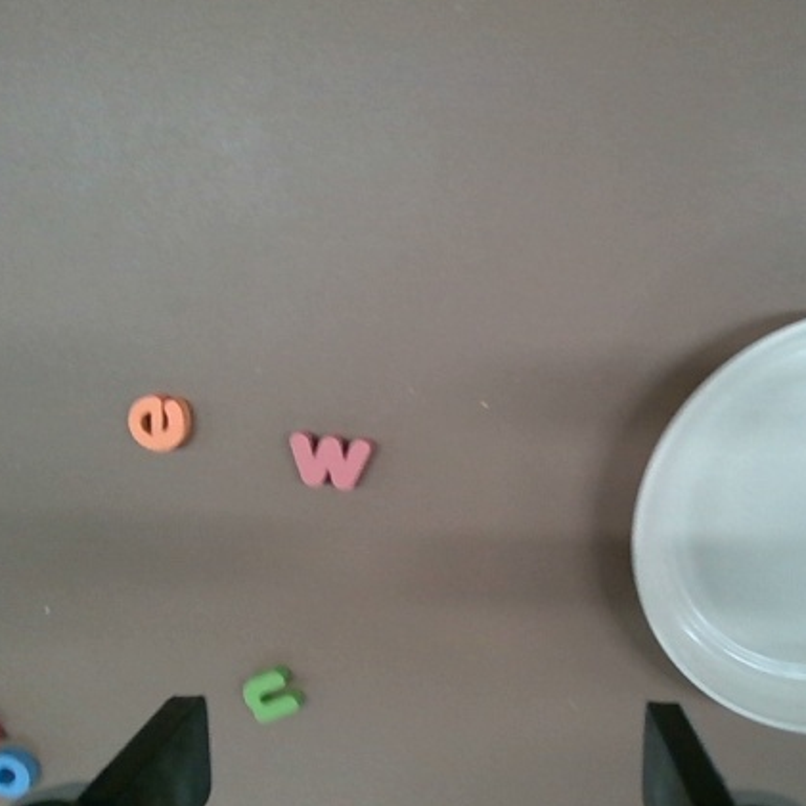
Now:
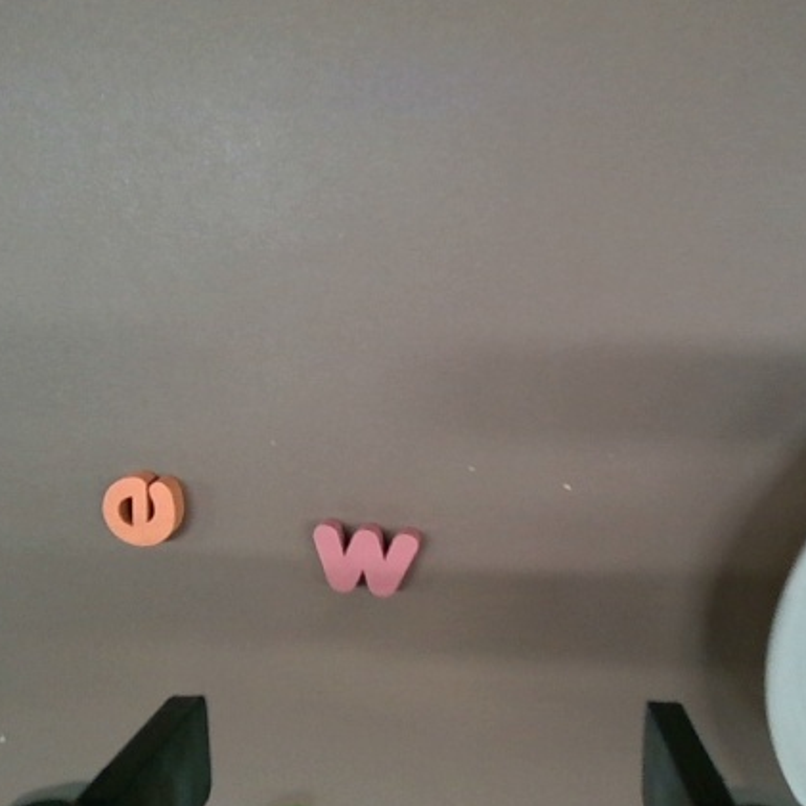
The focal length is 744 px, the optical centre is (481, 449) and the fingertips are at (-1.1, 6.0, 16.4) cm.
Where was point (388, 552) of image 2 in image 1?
[347, 455]
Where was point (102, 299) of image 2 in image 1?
[127, 260]
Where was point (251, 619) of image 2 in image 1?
[243, 510]
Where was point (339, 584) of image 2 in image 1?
[310, 480]
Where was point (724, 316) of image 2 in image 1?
[597, 275]
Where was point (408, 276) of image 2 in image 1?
[361, 242]
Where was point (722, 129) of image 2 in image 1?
[595, 130]
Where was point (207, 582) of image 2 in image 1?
[209, 481]
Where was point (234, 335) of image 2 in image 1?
[228, 287]
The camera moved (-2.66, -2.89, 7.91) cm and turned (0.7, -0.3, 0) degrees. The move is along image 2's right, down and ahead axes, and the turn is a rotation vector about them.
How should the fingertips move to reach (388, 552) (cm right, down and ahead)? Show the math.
Same point in image 1: (347, 455)
Lens distortion: small
Corrected for the turn = (347, 455) rotated by (-0.7, 0.3, 0) degrees = (351, 464)
Shift in y = 464 − 552 = -88 px
Pixels from centre = 464 − 449 = 15 px
Depth = (focal length × move down − pixels from centre × move ahead) / shift = (744 × (-2.89) − 15 × 7.91) / (-88) = (-2150.16 − 118.65) / (-88) = -2268.81 / (-88) = 25.8 cm
Right of the camera = (x − centre x) × depth / focal length = (388 − 481) × 25.8 / 744 = -3.2 cm
Down from the camera = (y − centre y) × depth / focal length = (552 − 449) × 25.8 / 744 = 3.6 cm
Offset = (right, down, depth) − fingertips = (-3.2, 3.6, 25.8) − (-1.1, 6.0, 16.4) = (-2.1, -2.4, 9.4) cm
If I closed now, would that point be between the fingertips? no
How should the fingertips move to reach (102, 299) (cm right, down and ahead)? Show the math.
Same point in image 1: (127, 260)
Lens distortion: small
Corrected for the turn = (127, 260) rotated by (-0.7, 0.3, 0) degrees = (133, 270)
Shift in x = 133 − 102 = 31 px
Pixels from centre = 133 − 481 = -348 px
Depth = (focal length × move right − pixels from centre × move ahead) / shift = (744 × (-2.66) − (-348) × 7.91) / 31 = (-1979.04 − (-2752.68)) / 31 = 773.64 / 31 = 25.0 cm
Right of the camera ≈ -12.9 cm
Down from the camera ≈ -5.0 cm
Offset = (right, down, depth) − fingertips = (-12.9, -5.0, 25.0) − (-1.1, 6.0, 16.4) = (-11.8, -11.0, 8.6) cm
If I closed now, would that point be between the fingertips? no
